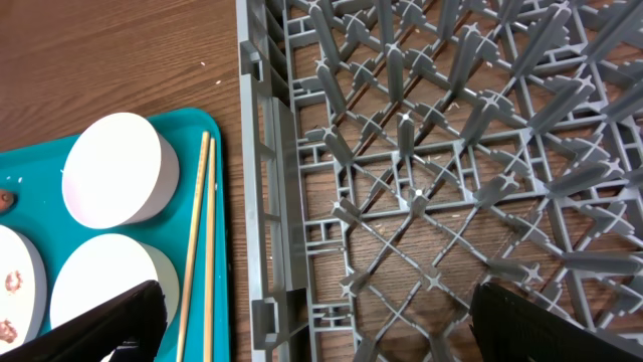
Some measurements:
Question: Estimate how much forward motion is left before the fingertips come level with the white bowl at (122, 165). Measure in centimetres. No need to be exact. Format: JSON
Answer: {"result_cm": 25}

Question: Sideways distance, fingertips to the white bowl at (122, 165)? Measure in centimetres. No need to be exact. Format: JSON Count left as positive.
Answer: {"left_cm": 22}

